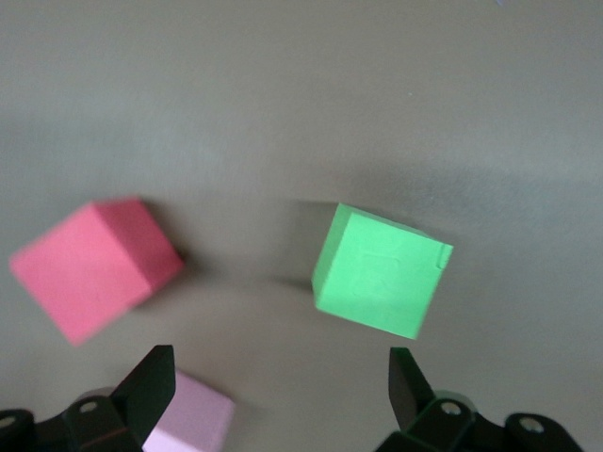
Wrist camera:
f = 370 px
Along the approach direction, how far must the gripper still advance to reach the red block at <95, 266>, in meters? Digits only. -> 0.047
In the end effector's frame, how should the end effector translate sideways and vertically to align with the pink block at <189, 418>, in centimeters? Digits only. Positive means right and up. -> [-6.8, -7.3]
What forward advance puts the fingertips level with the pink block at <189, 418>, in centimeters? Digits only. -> 7.6
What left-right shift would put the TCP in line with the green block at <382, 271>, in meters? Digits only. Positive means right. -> +0.055
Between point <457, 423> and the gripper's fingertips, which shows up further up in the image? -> The gripper's fingertips
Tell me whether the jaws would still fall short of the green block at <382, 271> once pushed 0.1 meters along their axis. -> No
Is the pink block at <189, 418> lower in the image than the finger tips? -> Yes
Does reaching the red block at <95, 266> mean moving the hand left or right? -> left
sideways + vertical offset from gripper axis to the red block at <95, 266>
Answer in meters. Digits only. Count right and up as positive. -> [-0.110, +0.037]
